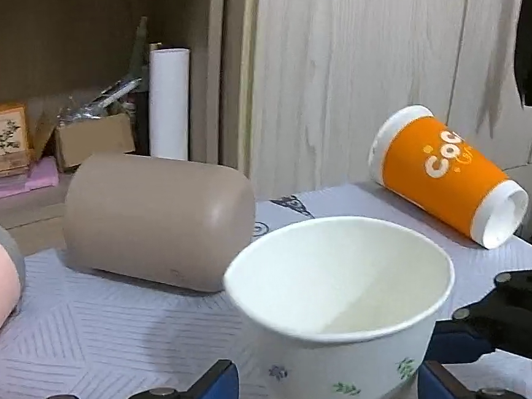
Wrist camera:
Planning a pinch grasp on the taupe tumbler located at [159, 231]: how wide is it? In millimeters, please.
For the taupe tumbler located at [159, 231], the width is 75 millimeters.
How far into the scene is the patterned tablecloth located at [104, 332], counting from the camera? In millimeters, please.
The patterned tablecloth located at [104, 332] sits 233 millimeters from the camera.
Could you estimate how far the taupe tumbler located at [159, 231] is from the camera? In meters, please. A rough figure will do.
The taupe tumbler located at [159, 231] lies at roughly 0.24 meters from the camera.
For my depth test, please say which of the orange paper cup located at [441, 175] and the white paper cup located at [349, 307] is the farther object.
From the camera's viewpoint, the farther of the orange paper cup located at [441, 175] and the white paper cup located at [349, 307] is the orange paper cup.
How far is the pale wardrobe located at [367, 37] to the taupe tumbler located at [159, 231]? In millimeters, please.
The pale wardrobe located at [367, 37] and the taupe tumbler located at [159, 231] are 491 millimeters apart.
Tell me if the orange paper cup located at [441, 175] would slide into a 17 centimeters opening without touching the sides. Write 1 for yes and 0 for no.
1
